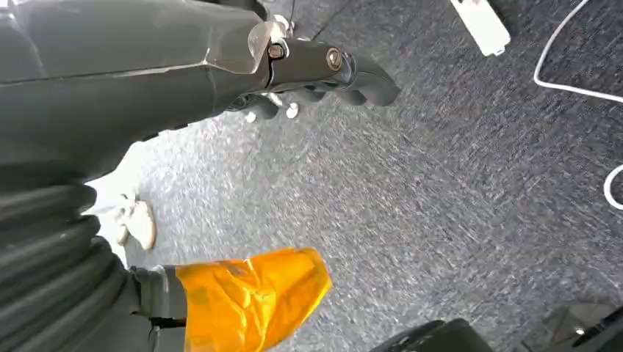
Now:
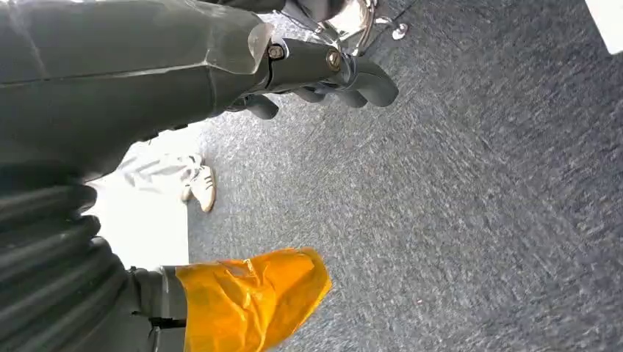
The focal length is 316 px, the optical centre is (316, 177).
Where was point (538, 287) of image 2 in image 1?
[467, 253]
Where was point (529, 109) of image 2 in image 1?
[435, 105]
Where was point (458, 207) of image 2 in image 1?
[393, 198]
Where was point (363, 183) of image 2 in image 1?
[306, 191]
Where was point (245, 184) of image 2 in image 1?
[188, 213]
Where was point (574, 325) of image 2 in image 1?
[497, 277]
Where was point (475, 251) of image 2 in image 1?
[413, 233]
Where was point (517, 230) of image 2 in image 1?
[443, 208]
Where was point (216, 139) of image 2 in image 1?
[149, 173]
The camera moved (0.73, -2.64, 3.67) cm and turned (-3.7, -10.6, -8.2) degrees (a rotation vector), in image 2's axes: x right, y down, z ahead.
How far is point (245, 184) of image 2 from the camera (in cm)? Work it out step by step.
Match in image 1: (188, 213)
Lens distortion: small
Corrected for the turn = (188, 213) rotated by (3.7, 10.6, 8.2) degrees = (250, 178)
Parallax in y = 178 − 184 = -6 px, too small to triangulate
Depth ≈ 128.7 cm
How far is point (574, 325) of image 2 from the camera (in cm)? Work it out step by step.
Match in image 1: (497, 277)
Lens distortion: small
Corrected for the turn = (497, 277) rotated by (3.7, 10.6, 8.2) degrees = (562, 298)
Parallax in y = 298 − 325 = -27 px
Pixels from centre = 298 − 177 = 121 px
Depth = (focal length × move down − pixels from centre × move ahead) ÷ parallax = (316 × (-2.64) − 121 × 3.67) ÷ (-27) = (-834.24 − 444.07) ÷ (-27) = -1278.31 ÷ (-27) = 47.3 cm
